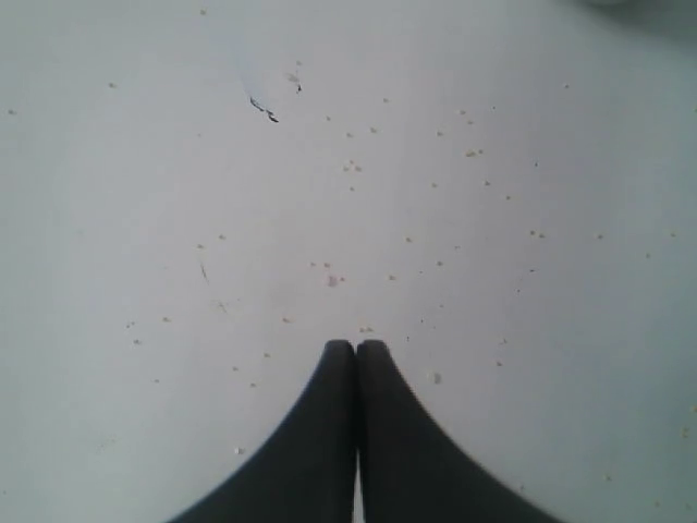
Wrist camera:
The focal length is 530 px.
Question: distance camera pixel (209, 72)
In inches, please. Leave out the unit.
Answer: 8.4

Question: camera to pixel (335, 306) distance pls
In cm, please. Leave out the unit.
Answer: 22.2

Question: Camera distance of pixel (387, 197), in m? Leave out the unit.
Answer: 0.222

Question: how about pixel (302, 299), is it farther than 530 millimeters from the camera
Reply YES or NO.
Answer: NO

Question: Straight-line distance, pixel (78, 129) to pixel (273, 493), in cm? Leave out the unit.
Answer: 18.9

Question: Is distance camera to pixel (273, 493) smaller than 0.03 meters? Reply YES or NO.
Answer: NO

